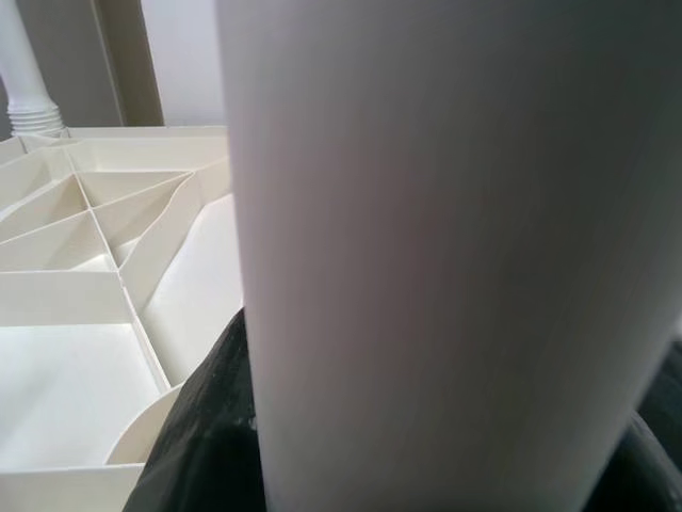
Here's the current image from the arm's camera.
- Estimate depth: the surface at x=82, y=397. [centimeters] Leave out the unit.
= 17.7
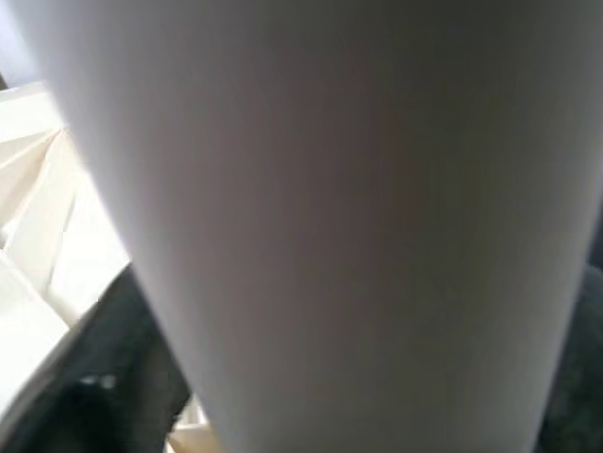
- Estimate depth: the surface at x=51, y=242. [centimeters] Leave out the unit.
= 23.0
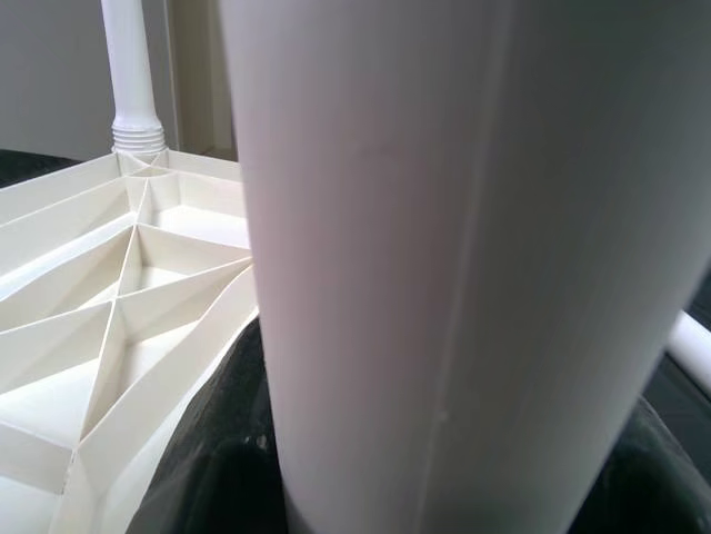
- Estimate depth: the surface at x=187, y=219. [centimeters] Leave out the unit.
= 35.8
